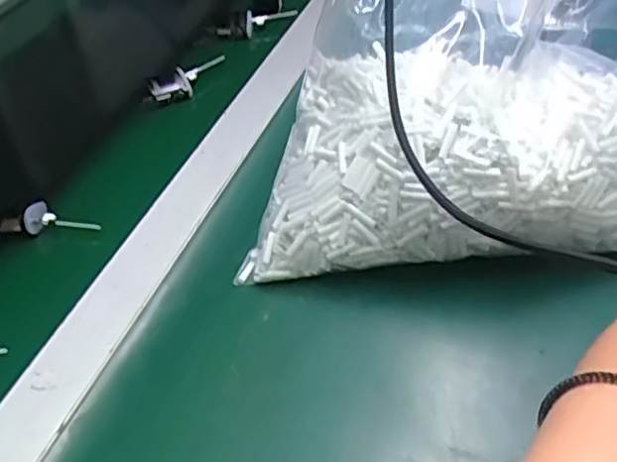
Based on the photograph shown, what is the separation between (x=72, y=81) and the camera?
1.752 meters

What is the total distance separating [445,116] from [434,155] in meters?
0.026

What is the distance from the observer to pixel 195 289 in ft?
1.503

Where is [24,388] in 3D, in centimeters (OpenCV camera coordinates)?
(-18.0, 10.0, 41.2)

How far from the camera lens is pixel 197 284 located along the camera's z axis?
462mm

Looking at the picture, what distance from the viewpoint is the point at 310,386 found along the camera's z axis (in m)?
0.396

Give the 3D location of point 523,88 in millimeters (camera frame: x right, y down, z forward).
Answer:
(145, -96, 439)

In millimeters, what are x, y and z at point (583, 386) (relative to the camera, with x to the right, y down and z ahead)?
(114, 64, 268)

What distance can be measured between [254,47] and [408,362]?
47.0 cm

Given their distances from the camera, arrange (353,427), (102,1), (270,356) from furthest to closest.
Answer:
(102,1) > (270,356) > (353,427)

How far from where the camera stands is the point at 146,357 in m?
0.422

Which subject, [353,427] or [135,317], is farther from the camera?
[135,317]

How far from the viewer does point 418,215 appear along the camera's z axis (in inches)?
16.14

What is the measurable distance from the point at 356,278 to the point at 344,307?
0.025 m

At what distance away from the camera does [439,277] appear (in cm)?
43.1

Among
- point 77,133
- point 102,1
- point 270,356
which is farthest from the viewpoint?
point 77,133

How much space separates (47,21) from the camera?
5.242ft

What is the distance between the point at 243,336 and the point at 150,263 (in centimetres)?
10.5

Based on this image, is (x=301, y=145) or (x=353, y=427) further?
(x=301, y=145)

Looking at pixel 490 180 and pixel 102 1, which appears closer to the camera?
pixel 490 180

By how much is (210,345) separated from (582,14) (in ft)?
1.301

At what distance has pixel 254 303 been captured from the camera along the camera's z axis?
448 mm

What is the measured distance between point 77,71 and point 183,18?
45.9 centimetres
